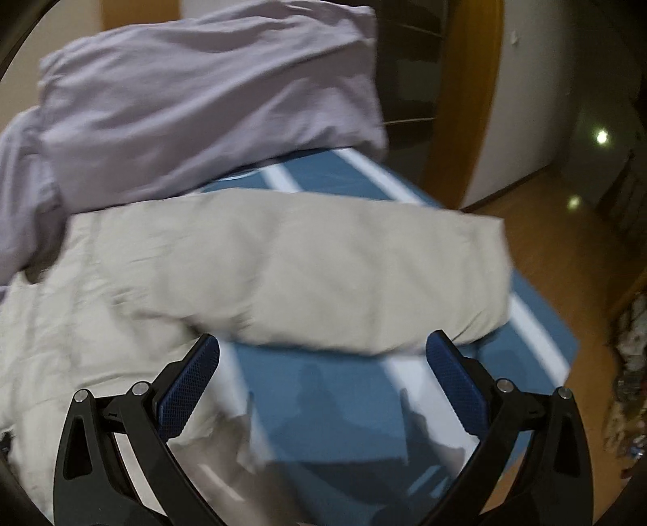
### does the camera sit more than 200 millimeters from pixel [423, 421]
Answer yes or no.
no

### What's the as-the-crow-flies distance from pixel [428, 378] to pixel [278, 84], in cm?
Around 36.2 centimeters, point to point.

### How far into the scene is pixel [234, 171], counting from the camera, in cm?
I'd estimate 30.5 centimeters.

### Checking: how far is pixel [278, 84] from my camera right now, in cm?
27.0 centimeters or so.

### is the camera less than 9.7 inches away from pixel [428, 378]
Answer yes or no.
yes

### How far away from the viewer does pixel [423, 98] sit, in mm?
Looks like 909 millimeters.

